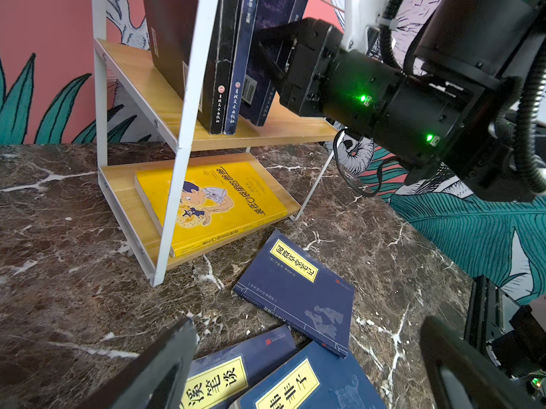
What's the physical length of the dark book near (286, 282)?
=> Approximately 18.3 centimeters.
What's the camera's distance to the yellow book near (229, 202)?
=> Looks like 39.8 centimeters.
